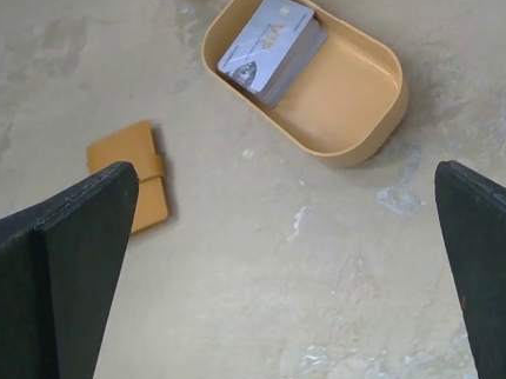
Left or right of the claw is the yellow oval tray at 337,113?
For the yellow oval tray at 337,113, it's right.
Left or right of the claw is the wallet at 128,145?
For the wallet at 128,145, it's left.
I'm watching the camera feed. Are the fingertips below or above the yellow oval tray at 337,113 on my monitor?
The fingertips appear below the yellow oval tray at 337,113 in the 2D image.
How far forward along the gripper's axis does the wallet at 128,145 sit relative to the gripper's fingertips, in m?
Roughly 0.204 metres ahead of the tips.
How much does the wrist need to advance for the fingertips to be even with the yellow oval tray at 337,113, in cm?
It's 19.1 centimetres.
